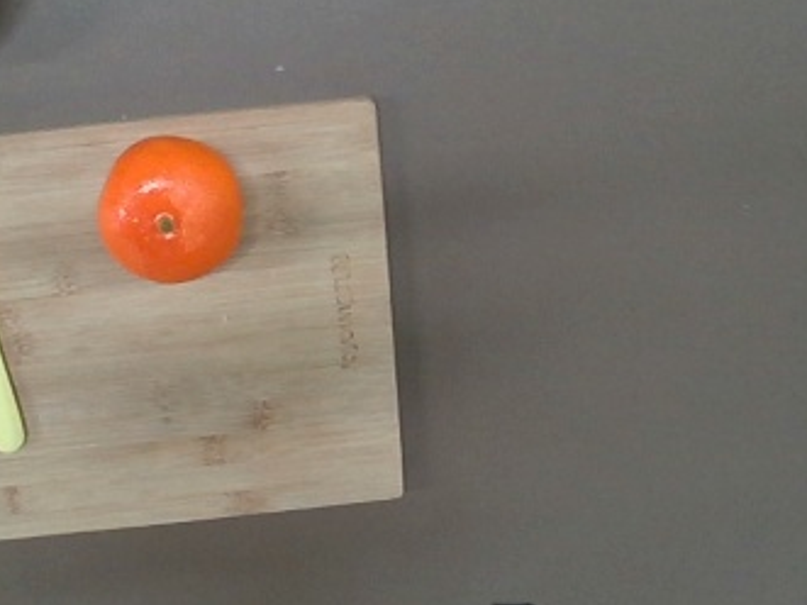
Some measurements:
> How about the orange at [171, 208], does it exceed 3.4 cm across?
yep
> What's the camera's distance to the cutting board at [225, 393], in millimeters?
545 mm
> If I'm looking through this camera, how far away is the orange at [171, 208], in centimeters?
45.9 cm
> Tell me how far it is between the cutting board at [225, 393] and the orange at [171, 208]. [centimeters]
13.5 cm
